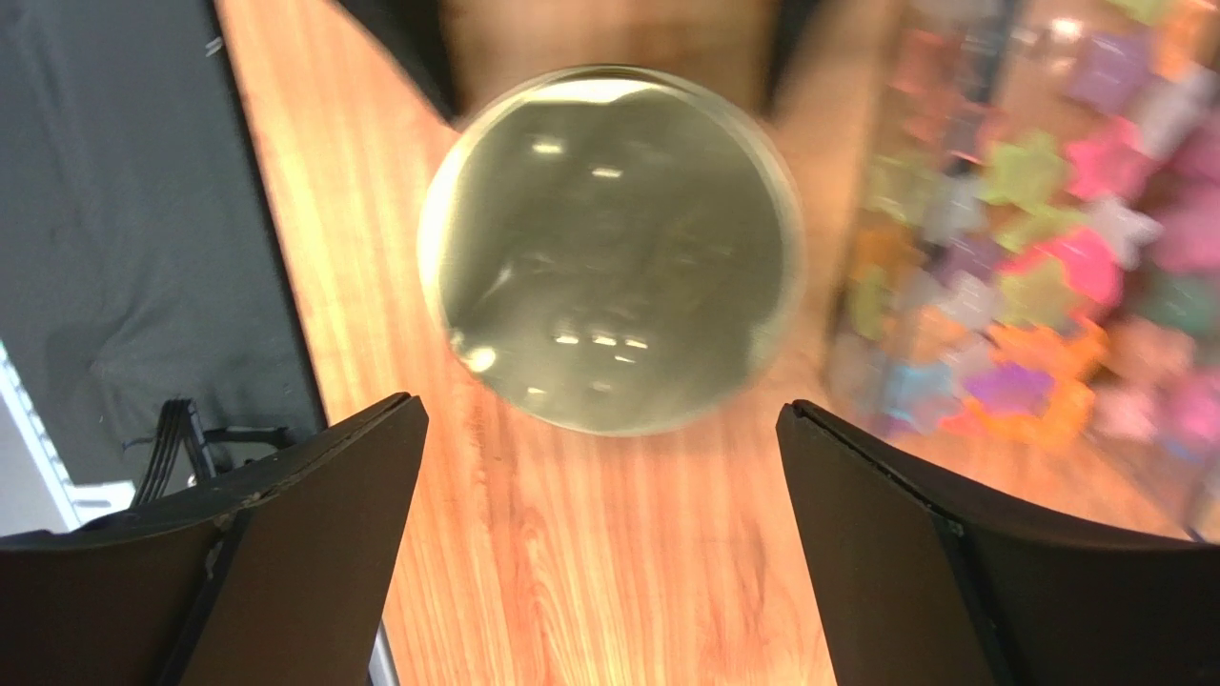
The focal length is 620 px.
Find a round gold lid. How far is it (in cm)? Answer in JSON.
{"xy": [612, 246], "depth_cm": 13.1}
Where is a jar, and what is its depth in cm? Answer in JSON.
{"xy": [1026, 327], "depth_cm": 17.3}
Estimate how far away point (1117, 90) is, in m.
0.16
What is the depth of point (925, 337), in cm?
18.1
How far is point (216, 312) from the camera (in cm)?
22.0
